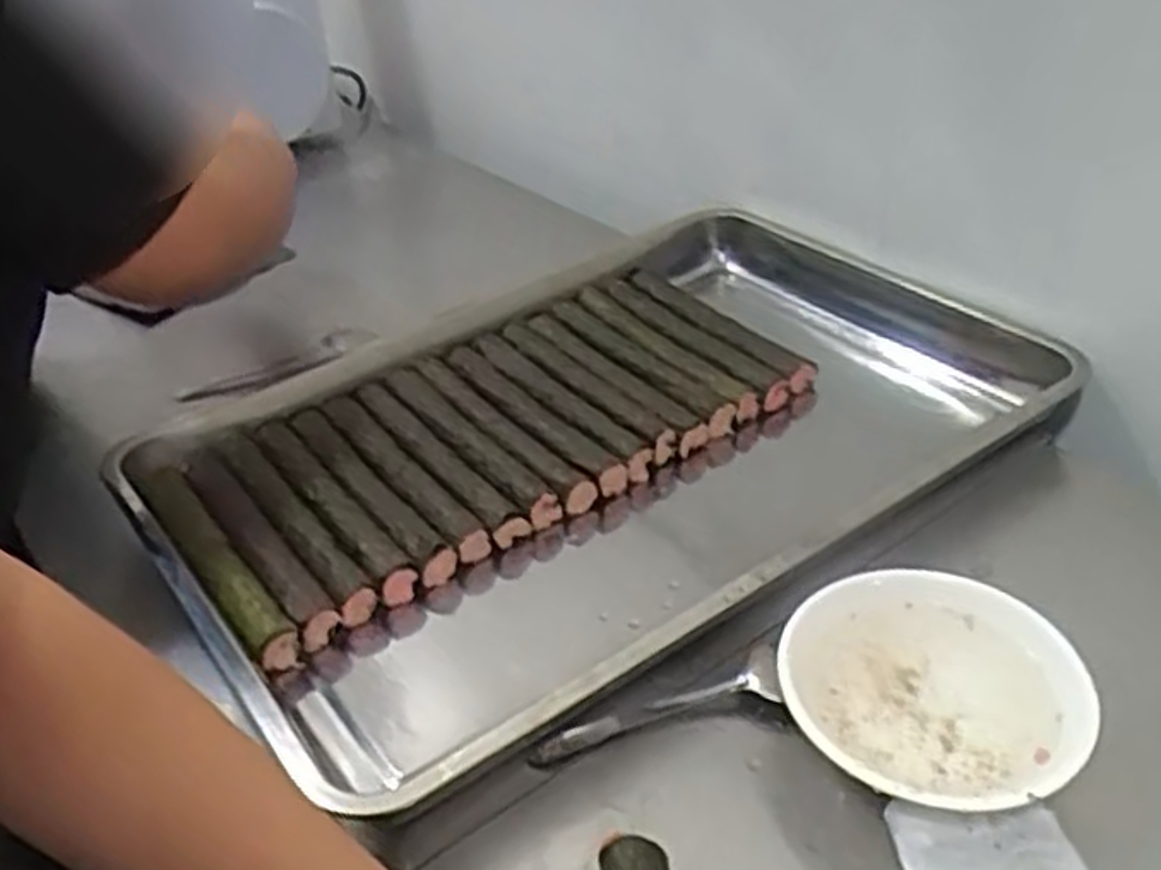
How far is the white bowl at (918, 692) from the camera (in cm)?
52.6
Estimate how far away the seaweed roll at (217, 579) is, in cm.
66.8
